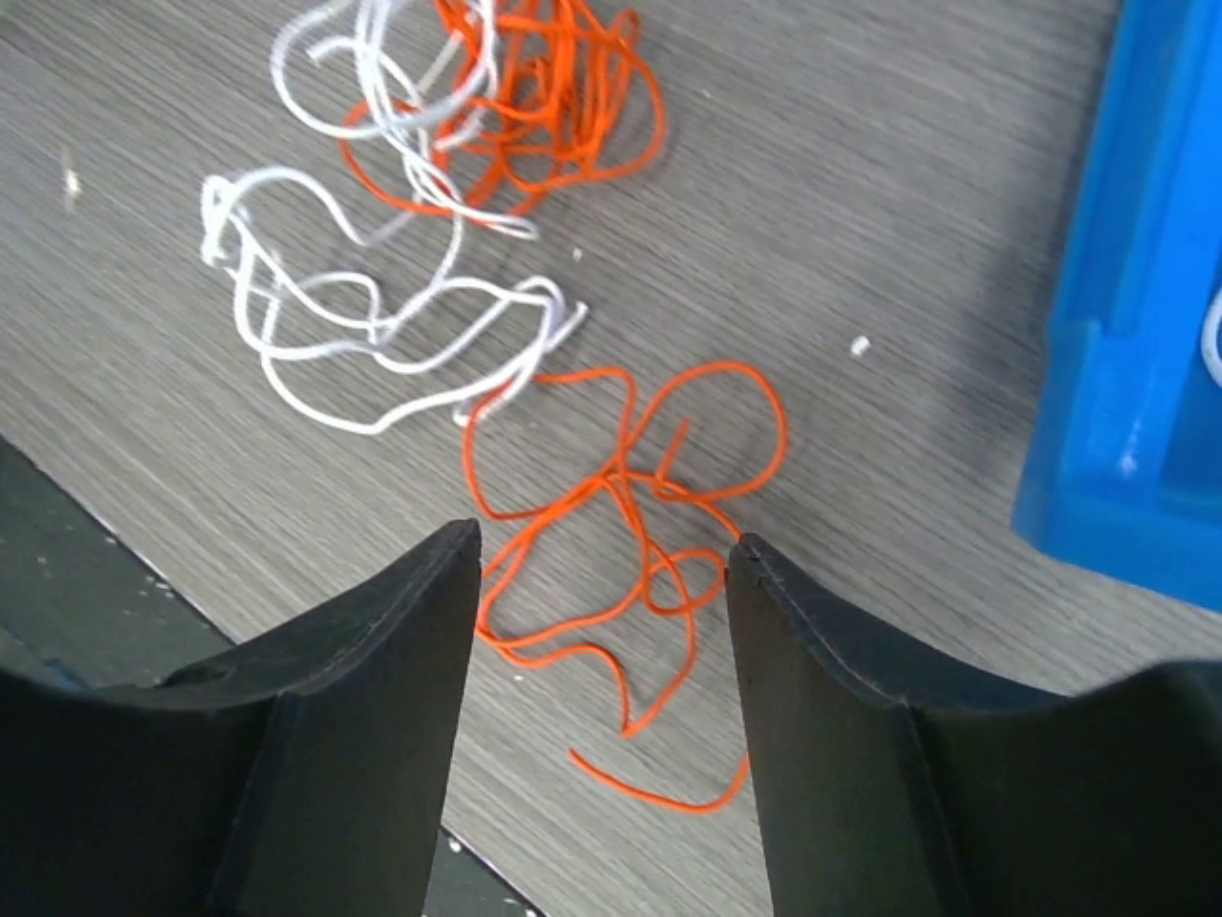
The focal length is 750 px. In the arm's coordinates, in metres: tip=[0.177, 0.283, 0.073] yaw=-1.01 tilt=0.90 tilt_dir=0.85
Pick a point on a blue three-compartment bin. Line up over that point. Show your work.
Blue three-compartment bin: at (1148, 383)
Spot straight below the gripper: (674, 519)
Gap right in the picture ≈ 0.094 m
Gap up in the picture ≈ 0.032 m
Picture right, in the arm's axes = (cos(yaw), sin(yaw)) = (cos(-1.01), sin(-1.01)) = (0.532, -0.847)
Picture up, in the arm's axes = (-sin(yaw), cos(yaw)) = (0.847, 0.532)
Move = gap right × picture right + gap up × picture up = 0.094 × (0.532, -0.847) + 0.032 × (0.847, 0.532) = (0.077, -0.063) m
New position = tip + move = (0.177, 0.283) + (0.077, -0.063) = (0.254, 0.220) m
Distance to move = √(0.077² + (-0.063)²) = 0.099 m
Already lined up (within 0.02 m)? 0.099 ≥ 0.02, so no
